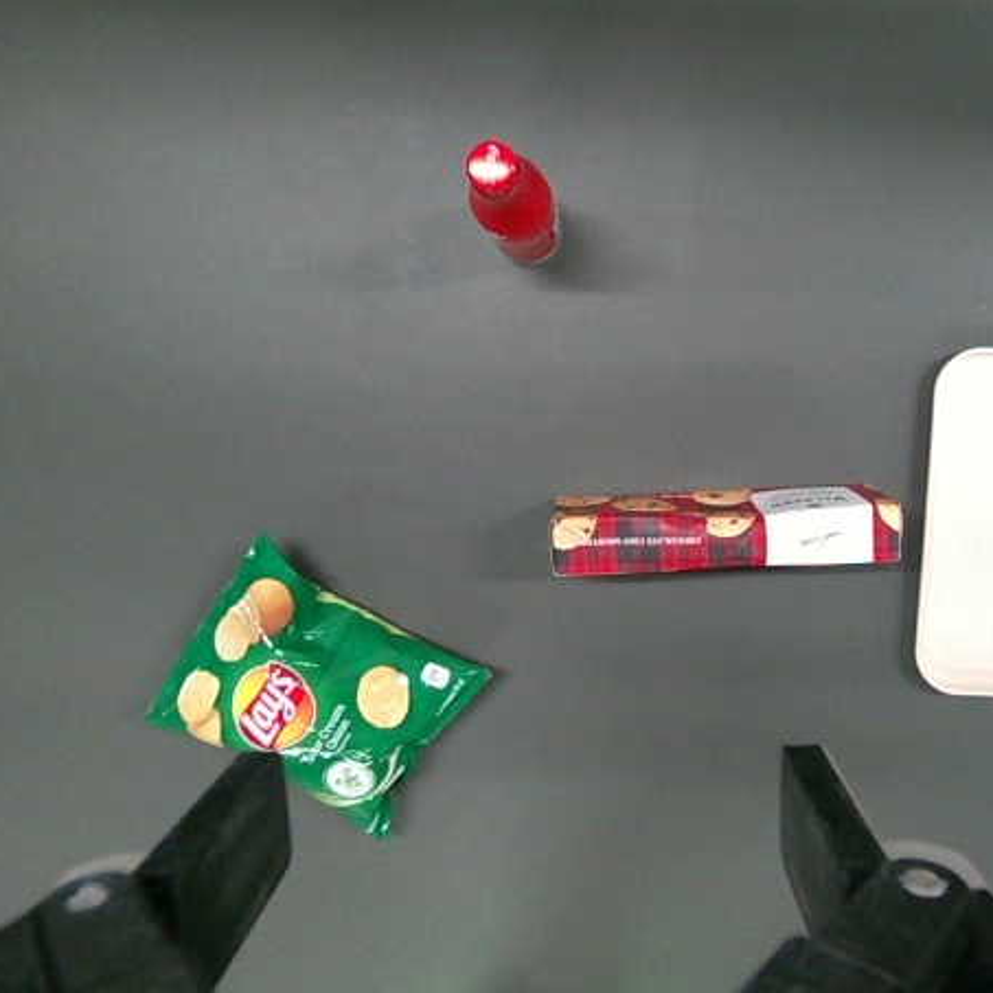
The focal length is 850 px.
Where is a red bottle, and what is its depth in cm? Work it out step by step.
Position in the image: (511, 202)
Edges: (482, 228), (543, 174)
Size in the image = √((543 - 482)² + (228 - 174)²) = 81 px
Real size ≈ 4.5 cm
Distance = focal length × real size / size in the image = 850 × 4.5 / 81 = 47.2 cm
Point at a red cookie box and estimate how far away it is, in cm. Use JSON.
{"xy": [726, 529], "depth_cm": 54.8}
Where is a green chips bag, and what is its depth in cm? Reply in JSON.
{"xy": [318, 682], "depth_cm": 59.8}
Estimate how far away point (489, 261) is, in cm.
60.0
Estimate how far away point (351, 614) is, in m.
0.609
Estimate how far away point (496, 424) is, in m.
0.616
